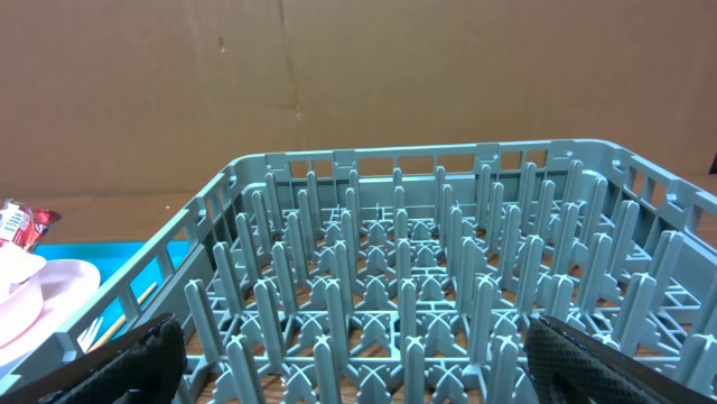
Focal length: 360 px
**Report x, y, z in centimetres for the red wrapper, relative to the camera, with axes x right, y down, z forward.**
(-34.1, 2.3, 37.4)

